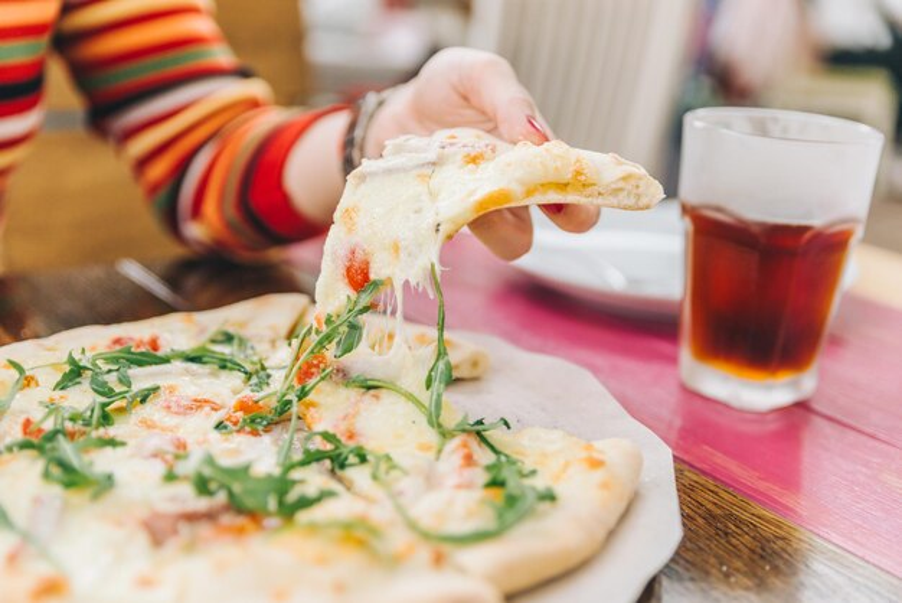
> I'd like the real length of the white plate at (620,260), please. Round it.
8 inches
> please estimate depth for the white plate at (620,260)
Round it.
32 inches
